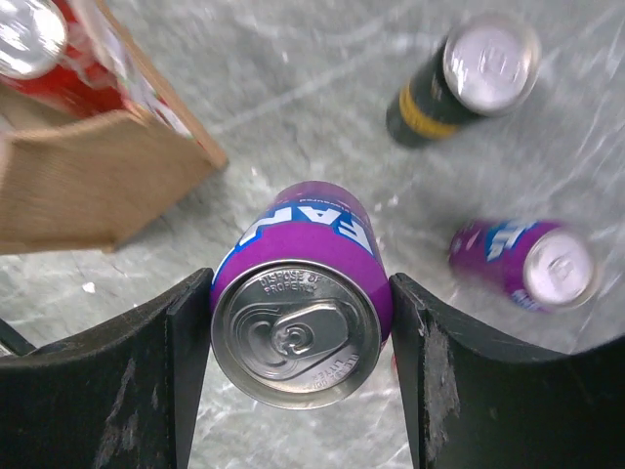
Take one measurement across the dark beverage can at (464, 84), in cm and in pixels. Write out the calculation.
Actual size ≈ 5.0 cm
Edge pixels: (433, 58), (500, 114)
Size in pixels = sqrt((500 - 433)^2 + (114 - 58)^2) = 87 px
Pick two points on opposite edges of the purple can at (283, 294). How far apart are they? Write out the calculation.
Actual size ≈ 5.8 cm
Edge pixels: (211, 294), (390, 294)
Size in pixels = 390 - 211 = 179 px
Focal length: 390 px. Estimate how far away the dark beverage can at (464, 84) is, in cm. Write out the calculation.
Distance = focal length * actual size / size in pixels = 390 * 5.0 / 87 = 22.4 cm
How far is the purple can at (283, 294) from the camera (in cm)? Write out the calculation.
Distance = focal length * actual size / size in pixels = 390 * 5.8 / 179 = 12.6 cm
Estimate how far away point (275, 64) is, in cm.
34.9
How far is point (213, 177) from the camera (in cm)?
34.8
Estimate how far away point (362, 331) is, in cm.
11.9
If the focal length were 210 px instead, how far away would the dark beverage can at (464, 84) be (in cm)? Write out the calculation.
Distance = focal length * actual size / size in pixels = 210 * 5.0 / 87 = 12.1 cm
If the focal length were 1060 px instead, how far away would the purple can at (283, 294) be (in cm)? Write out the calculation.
Distance = focal length * actual size / size in pixels = 1060 * 5.8 / 179 = 34.3 cm
